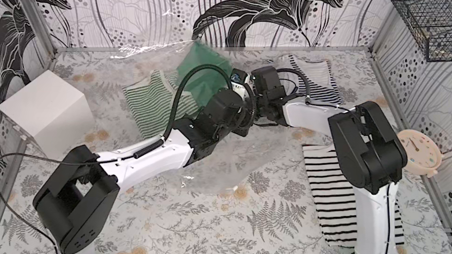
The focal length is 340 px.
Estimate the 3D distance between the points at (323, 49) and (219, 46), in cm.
38.1
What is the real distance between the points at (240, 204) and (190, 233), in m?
0.146
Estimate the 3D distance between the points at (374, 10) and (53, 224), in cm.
113.9
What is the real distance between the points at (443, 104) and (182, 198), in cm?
76.2
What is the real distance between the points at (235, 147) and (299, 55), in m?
0.441
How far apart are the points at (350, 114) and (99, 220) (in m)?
0.452
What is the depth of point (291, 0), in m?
1.132
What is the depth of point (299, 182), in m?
0.917
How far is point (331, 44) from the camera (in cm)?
126.5
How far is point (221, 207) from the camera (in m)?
0.876
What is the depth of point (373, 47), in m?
1.249
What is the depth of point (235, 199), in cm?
88.9
